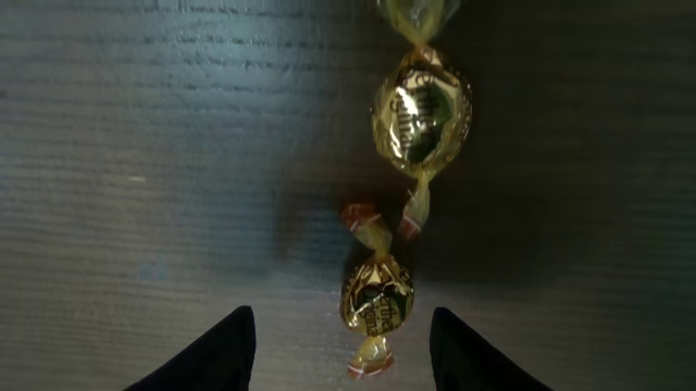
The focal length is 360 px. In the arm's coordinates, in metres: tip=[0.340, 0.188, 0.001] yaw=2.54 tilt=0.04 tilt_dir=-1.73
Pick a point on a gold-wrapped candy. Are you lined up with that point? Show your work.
Gold-wrapped candy: at (377, 286)
Where the gripper would land: (346, 307)
Error right in the picture ≈ 0.009 m
Error up in the picture ≈ 0.007 m
Picture right, in the arm's axes = (cos(yaw), sin(yaw)) = (cos(2.54), sin(2.54)) = (-0.824, 0.566)
Picture up, in the arm's axes = (-sin(yaw), cos(yaw)) = (-0.566, -0.824)
Move = error right * picture right + error up * picture up = 0.009 * (-0.824, 0.566) + 0.007 * (-0.566, -0.824) = (-0.011, -0.001) m
New position = tip + move = (0.340, 0.188) + (-0.011, -0.001) = (0.329, 0.187) m
Distance to move = sqrt((-0.011)^2 + (-0.001)^2) = 0.011 m
Lined up (within 0.02 m)? 0.011 < 0.02, so yes
